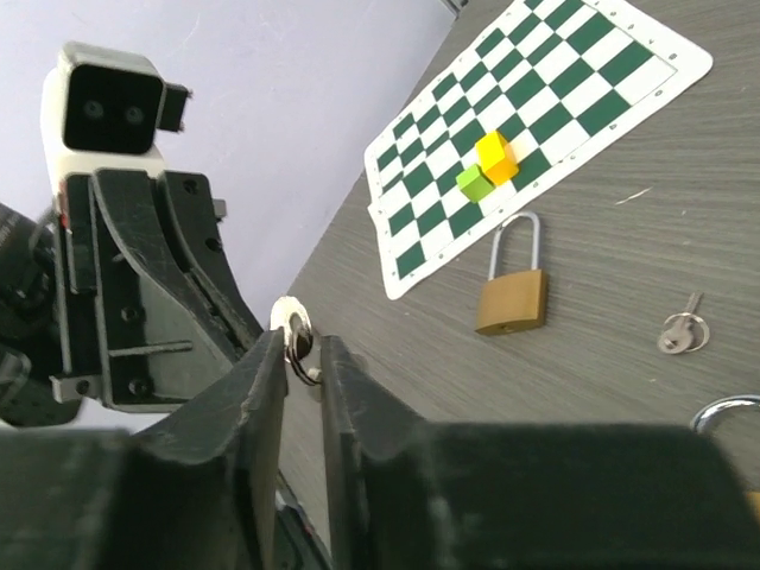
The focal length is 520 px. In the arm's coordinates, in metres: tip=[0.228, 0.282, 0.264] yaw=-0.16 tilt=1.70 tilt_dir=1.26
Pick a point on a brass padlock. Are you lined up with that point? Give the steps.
Brass padlock: pixel (513, 297)
Where the gripper would land if lowered vertically: below the picture
Error right in the picture ≈ -0.009 m
Error up in the picture ≈ 0.202 m
Picture right, in the arm's axes = (cos(yaw), sin(yaw)) = (cos(-0.16), sin(-0.16)) = (0.987, -0.159)
Picture up, in the arm's axes = (-sin(yaw), cos(yaw)) = (0.159, 0.987)
Move = error right × picture right + error up × picture up = -0.009 × (0.987, -0.159) + 0.202 × (0.159, 0.987) = (0.023, 0.201) m
Target = tip + move = (0.228, 0.282) + (0.023, 0.201) = (0.251, 0.483) m
Distance to move = √(0.023² + 0.201²) = 0.202 m
Lined up (within 0.02 m)? 0.202 ≥ 0.02, so no
